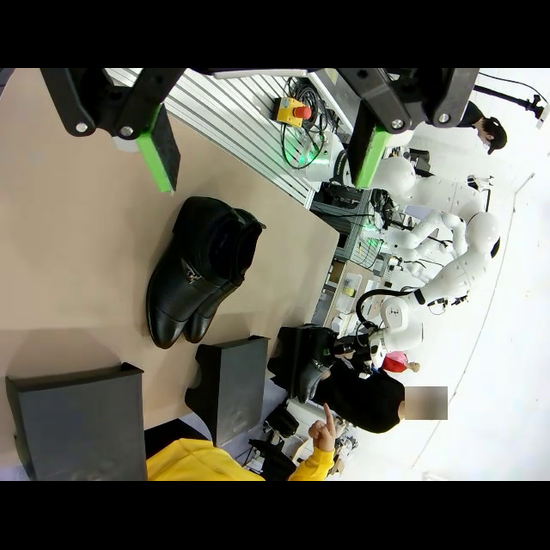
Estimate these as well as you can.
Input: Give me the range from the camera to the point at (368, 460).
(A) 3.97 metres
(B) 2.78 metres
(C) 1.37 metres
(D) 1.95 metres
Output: A
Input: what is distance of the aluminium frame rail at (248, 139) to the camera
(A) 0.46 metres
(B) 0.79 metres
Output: B
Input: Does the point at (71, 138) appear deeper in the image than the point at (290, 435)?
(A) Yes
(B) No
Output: B
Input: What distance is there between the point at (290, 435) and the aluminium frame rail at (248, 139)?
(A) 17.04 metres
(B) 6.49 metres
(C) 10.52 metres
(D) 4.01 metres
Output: D
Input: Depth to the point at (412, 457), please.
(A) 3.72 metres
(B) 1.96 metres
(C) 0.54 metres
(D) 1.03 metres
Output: A
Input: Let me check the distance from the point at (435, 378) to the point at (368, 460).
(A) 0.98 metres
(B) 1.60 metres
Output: B
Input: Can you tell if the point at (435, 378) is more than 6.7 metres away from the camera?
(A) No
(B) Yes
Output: A
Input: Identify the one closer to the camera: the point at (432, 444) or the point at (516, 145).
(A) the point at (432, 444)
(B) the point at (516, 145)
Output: B
